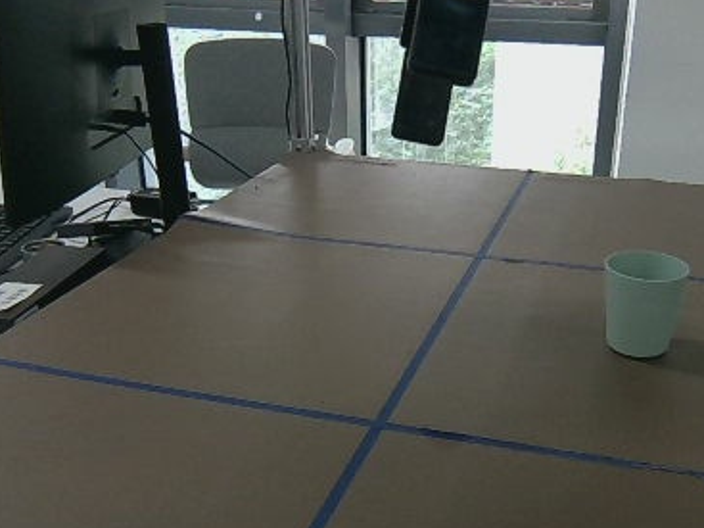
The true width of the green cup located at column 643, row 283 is 6.9 cm.
